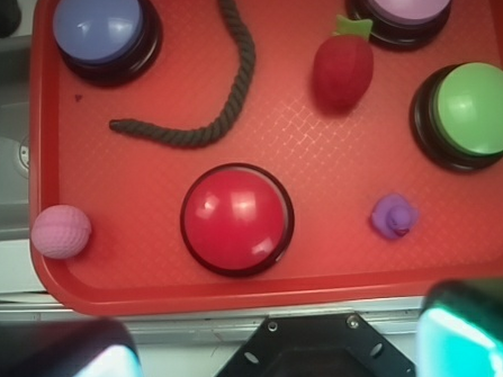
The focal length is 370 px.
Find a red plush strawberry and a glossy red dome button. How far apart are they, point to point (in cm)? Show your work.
Red plush strawberry: at (343, 70), depth ~ 26.0 cm
Glossy red dome button: at (236, 217), depth ~ 25.0 cm
Offset in the image plane ~ 12.7 cm
Depth offset = 26.0 - 25.0 = 1.0 cm
Straight-line distance = sqrt(offset in the image plane**2 + depth offset**2) = sqrt(12.7**2 + 1.0**2) = 12.7 cm
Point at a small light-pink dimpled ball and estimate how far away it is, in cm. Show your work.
Location: (61, 231)
Opposite edges: (30, 232), (90, 232)
Size in pixels = 90 - 30 = 60 px
Physical size ~ 4.1 cm
Distance = focal length * physical size / size in pixels = 370 * 4.1 / 60 = 25.3 cm
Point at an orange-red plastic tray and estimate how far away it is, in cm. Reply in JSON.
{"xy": [311, 281], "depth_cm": 27.8}
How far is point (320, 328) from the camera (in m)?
0.262
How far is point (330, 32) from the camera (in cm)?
30.0
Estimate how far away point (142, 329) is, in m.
0.277
